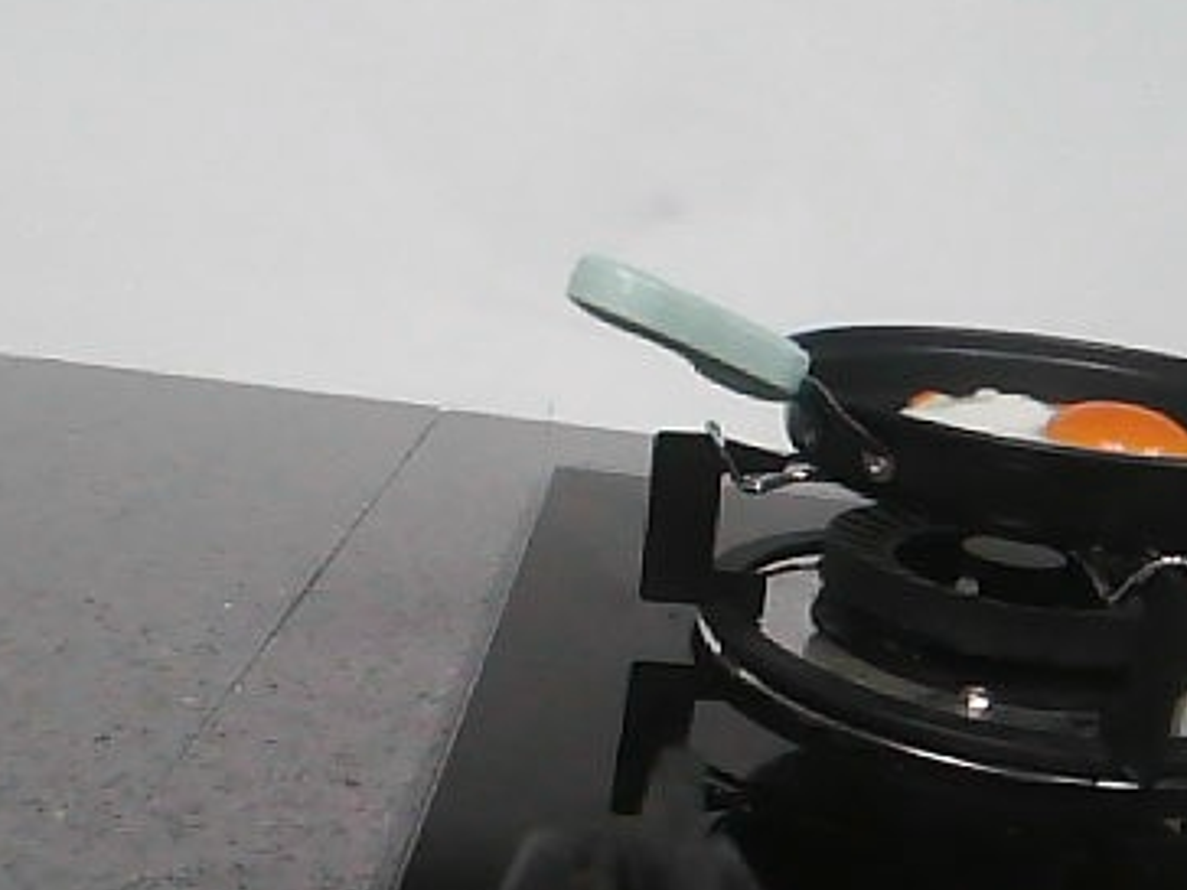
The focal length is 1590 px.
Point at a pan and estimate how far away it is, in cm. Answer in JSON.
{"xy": [1084, 474], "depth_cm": 36.9}
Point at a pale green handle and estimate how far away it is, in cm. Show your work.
Position in the image: (683, 324)
Opposite edges: (572, 277), (800, 382)
Apparent size = √((800 - 572)² + (382 - 277)²) = 251 px
Actual size ≈ 6.1 cm
Depth = focal length · actual size / apparent size = 1590 · 6.1 / 251 = 38.6 cm
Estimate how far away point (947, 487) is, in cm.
38.5
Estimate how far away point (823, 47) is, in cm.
67.9
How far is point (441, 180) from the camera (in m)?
0.704
